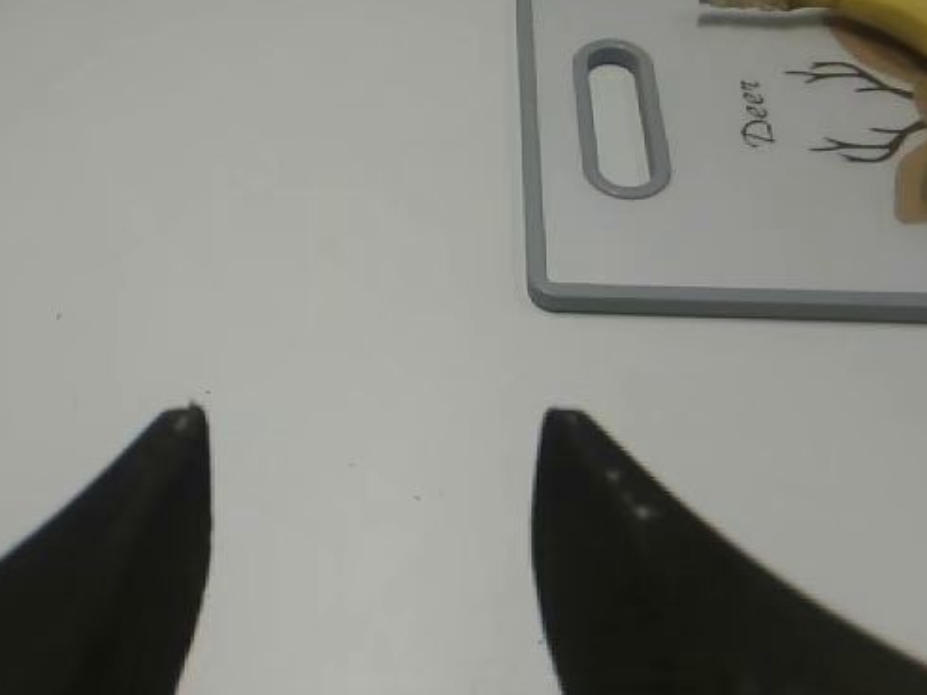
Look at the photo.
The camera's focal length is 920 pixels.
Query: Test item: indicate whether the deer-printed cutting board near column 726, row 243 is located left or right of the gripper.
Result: Easy: right.
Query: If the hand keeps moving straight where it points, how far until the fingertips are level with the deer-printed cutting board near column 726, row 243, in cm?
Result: Roughly 27.8 cm.
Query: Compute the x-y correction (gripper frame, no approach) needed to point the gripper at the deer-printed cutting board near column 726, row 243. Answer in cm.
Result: It's 15.9 cm right and 7.5 cm down.
